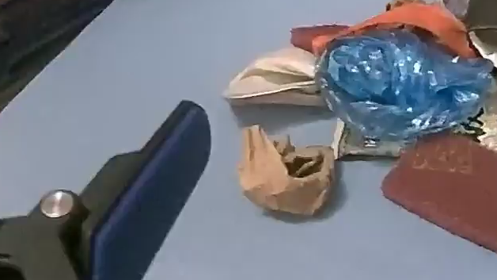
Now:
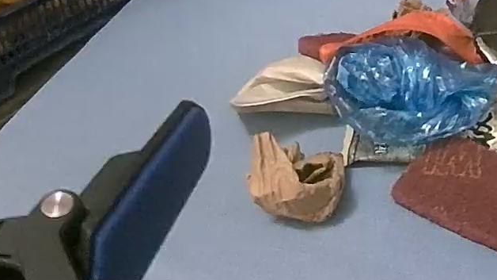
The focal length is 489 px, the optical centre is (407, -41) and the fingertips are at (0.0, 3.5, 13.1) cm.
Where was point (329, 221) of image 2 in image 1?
[319, 215]
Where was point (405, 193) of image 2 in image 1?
[395, 187]
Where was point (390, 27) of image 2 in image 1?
[383, 20]
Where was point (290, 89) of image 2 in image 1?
[281, 81]
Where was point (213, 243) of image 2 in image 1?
[204, 235]
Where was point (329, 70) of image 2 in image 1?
[320, 63]
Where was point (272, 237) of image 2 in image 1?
[262, 230]
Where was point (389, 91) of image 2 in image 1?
[380, 85]
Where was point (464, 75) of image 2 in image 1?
[456, 70]
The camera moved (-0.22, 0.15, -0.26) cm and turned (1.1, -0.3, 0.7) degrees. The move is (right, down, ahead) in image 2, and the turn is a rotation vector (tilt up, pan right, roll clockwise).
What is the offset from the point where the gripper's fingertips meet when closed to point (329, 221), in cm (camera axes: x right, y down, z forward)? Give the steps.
In image 1: (319, 215)
Lens distortion: too large to triangulate
Depth ≈ 24.7 cm
Right of the camera ≈ -4.4 cm
Down from the camera ≈ 14.9 cm
Offset = (right, down, depth) − fingertips = (-4.4, 14.9, 24.7) − (0.0, 3.5, 13.1) = (-4.4, 11.4, 11.6) cm
Between the fingers? no
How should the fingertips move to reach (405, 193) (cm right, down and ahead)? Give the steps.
In image 1: (395, 187)
Lens distortion: too large to triangulate
Depth ≈ 25.0 cm
Right of the camera ≈ -0.1 cm
Down from the camera ≈ 13.0 cm
Offset = (right, down, depth) − fingertips = (-0.1, 13.0, 25.0) − (0.0, 3.5, 13.1) = (-0.1, 9.5, 11.9) cm
Between the fingers? no
